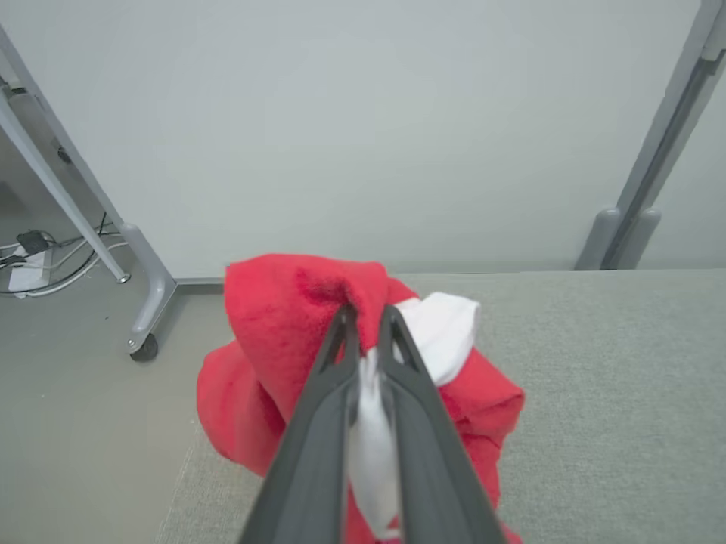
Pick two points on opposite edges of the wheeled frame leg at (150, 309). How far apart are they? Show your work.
Actual size: about 25.9 cm
Edges: (146, 241), (154, 356)
Size in pixels = sqrt((154 - 146)^2 + (356 - 241)^2) = 115 px
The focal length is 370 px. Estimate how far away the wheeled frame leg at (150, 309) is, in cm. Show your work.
Depth = focal length * actual size / size in pixels = 370 * 25.9 / 115 = 83.3 cm
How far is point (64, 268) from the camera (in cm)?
109.4
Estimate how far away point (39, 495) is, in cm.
65.1
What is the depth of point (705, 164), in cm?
57.7
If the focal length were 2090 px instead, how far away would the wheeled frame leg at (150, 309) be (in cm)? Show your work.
Depth = focal length * actual size / size in pixels = 2090 * 25.9 / 115 = 470.7 cm
